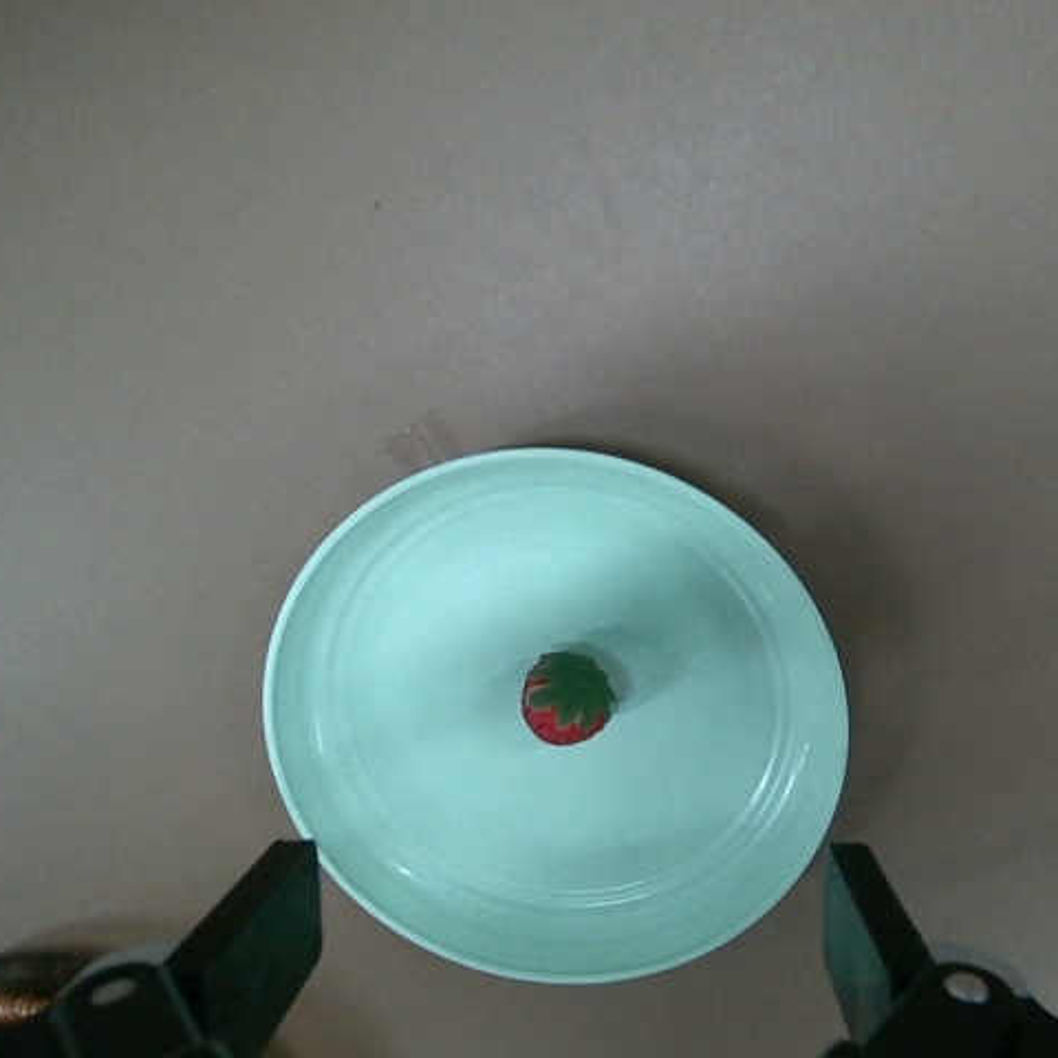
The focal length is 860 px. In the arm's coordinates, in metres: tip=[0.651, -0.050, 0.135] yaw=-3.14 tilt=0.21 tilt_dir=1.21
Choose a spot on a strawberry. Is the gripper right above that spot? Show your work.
Strawberry: at (569, 695)
Going straight down, the gripper lands at: (626, 611)
Gap right in the picture: about -0.018 m
Gap up in the picture: about -0.022 m
Picture right, in the arm's axes = (cos(yaw), sin(yaw)) = (cos(-3.14), sin(-3.14)) = (-1.000, -0.002)
Picture up, in the arm's axes = (-sin(yaw), cos(yaw)) = (0.002, -1.000)
Move = gap right * picture right + gap up * picture up = -0.018 * (-1.000, -0.002) + (-0.022) * (0.002, -1.000) = (0.018, 0.022) m
New position = tip + move = (0.651, -0.050) + (0.018, 0.022) = (0.669, -0.028) m
Length of the move = sqrt(0.018^2 + 0.022^2) = 0.028 m
Lined up (within 0.02 m)? 0.028 >= 0.02, so no
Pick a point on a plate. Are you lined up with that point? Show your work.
Plate: at (609, 858)
Going straight down, the gripper lands at: (626, 611)
Gap right in the picture: about -0.008 m
Gap up in the picture: about -0.096 m
Picture right, in the arm's axes = (cos(yaw), sin(yaw)) = (cos(-3.14), sin(-3.14)) = (-1.000, -0.002)
Picture up, in the arm's axes = (-sin(yaw), cos(yaw)) = (0.002, -1.000)
Move = gap right * picture right + gap up * picture up = -0.008 * (-1.000, -0.002) + (-0.096) * (0.002, -1.000) = (0.008, 0.096) m
New position = tip + move = (0.651, -0.050) + (0.008, 0.096) = (0.659, 0.046) m
Length of the move = sqrt(0.008^2 + 0.096^2) = 0.096 m
Lined up (within 0.02 m)? 0.096 >= 0.02, so no
